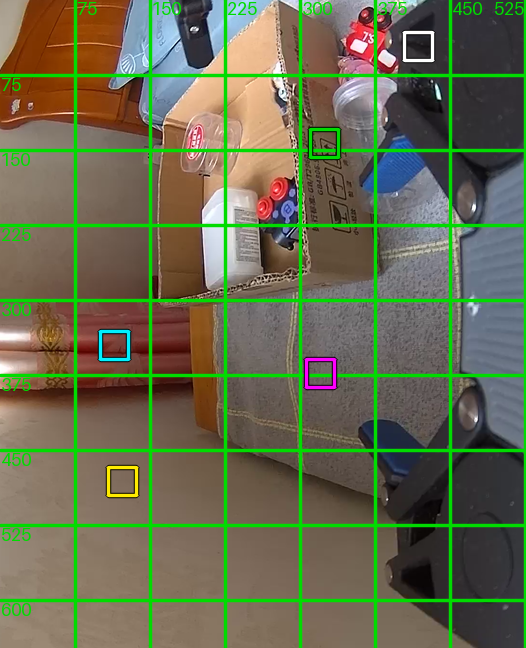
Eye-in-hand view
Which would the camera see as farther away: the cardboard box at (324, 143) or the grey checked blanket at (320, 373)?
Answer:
the grey checked blanket
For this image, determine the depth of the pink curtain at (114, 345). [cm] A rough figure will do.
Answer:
68 cm
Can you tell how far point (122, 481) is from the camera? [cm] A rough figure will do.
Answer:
32 cm
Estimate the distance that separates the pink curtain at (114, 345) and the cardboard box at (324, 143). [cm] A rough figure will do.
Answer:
59 cm
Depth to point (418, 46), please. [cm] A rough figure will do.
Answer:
7 cm
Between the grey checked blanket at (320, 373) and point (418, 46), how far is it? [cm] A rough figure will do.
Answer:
26 cm
